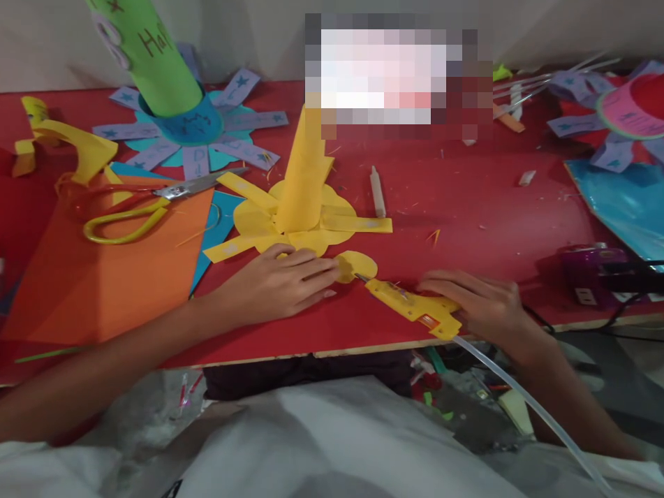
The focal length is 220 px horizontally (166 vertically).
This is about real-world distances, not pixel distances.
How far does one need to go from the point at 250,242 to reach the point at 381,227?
0.606ft

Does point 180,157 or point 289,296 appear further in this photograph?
point 180,157

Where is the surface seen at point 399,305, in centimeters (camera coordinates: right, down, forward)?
(7.1, 8.0, 25.4)

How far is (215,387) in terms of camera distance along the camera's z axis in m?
0.354

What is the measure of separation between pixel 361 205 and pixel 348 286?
0.505ft

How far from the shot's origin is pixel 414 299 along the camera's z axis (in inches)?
10.19

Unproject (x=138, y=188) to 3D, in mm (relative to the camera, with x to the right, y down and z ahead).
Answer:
(-269, -112, 272)

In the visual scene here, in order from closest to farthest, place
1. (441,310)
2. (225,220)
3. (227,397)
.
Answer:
(441,310) → (225,220) → (227,397)

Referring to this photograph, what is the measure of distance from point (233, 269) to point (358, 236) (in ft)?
0.593

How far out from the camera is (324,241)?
304 millimetres

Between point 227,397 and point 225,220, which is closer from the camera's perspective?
point 225,220

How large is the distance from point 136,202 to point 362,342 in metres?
0.390

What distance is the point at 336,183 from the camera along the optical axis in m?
0.333

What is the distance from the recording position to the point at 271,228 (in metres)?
0.293

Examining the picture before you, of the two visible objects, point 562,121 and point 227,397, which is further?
point 562,121

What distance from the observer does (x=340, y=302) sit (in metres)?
0.293

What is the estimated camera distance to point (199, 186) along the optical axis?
0.946 ft

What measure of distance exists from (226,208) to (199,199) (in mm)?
43

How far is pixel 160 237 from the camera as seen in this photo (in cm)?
26.8

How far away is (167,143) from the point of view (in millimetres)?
300

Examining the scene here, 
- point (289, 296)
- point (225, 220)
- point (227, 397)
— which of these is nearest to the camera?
point (289, 296)

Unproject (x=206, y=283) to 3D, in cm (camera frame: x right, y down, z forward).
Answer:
(-16.6, 5.9, 26.9)

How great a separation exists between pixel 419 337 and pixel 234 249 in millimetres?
280
